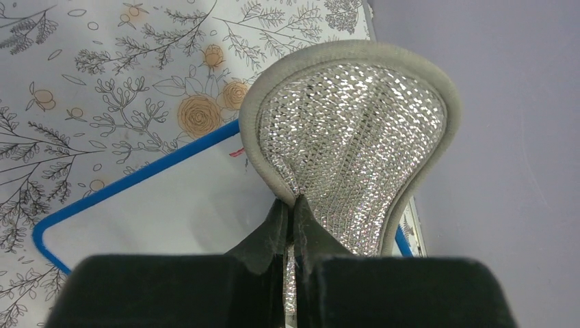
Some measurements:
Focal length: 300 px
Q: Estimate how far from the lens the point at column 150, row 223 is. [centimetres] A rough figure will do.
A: about 24 cm
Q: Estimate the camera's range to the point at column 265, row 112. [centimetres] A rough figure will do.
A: about 11 cm
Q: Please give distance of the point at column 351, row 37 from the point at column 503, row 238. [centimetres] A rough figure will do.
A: about 37 cm
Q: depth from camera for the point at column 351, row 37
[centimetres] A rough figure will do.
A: about 36 cm
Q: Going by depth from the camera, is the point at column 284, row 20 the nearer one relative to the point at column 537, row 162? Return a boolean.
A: true
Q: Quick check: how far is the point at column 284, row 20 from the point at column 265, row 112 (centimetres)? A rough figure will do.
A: about 23 cm
